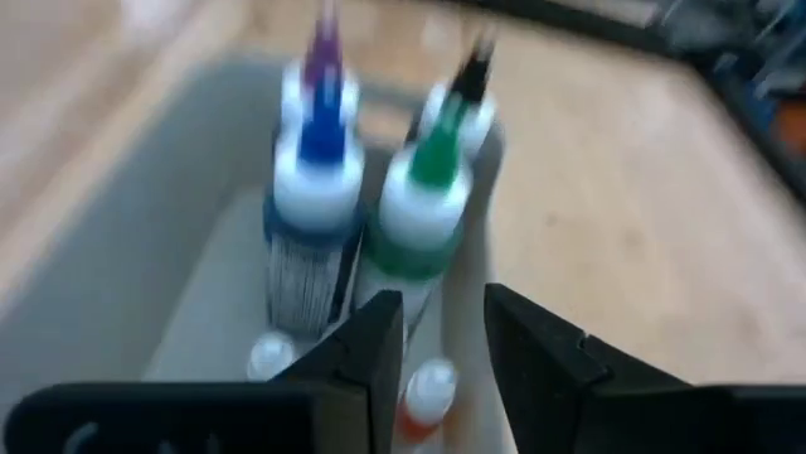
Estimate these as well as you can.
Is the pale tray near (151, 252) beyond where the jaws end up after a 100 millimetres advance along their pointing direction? No.
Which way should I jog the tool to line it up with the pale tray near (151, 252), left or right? Left.
